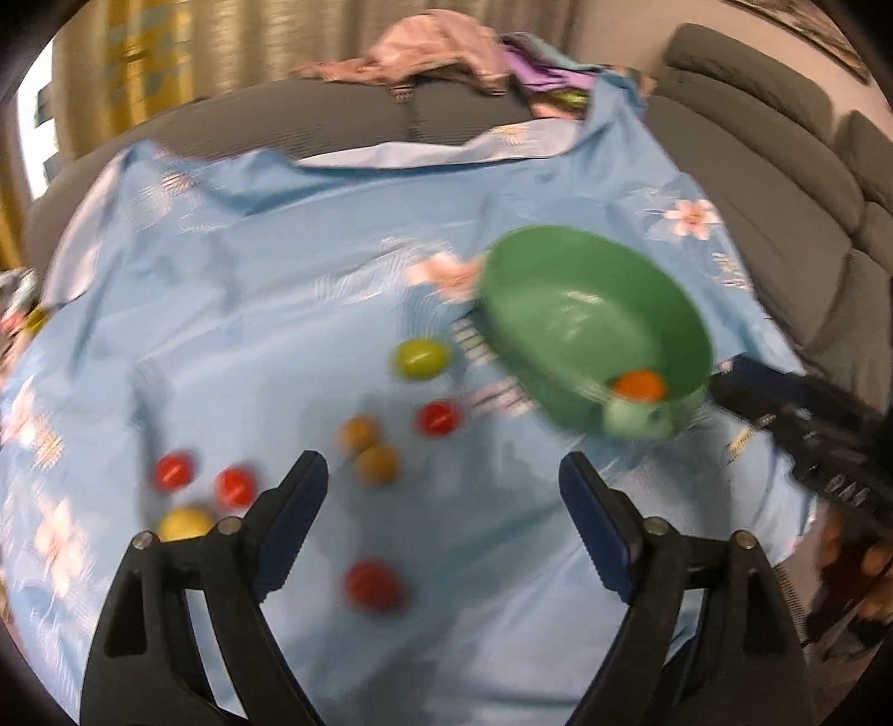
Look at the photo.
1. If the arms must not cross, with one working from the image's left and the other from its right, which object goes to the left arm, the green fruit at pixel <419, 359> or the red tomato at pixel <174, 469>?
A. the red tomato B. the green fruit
A
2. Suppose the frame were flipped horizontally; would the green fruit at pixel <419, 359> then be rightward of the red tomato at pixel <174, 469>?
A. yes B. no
B
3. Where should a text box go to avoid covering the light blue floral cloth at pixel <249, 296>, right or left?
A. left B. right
B
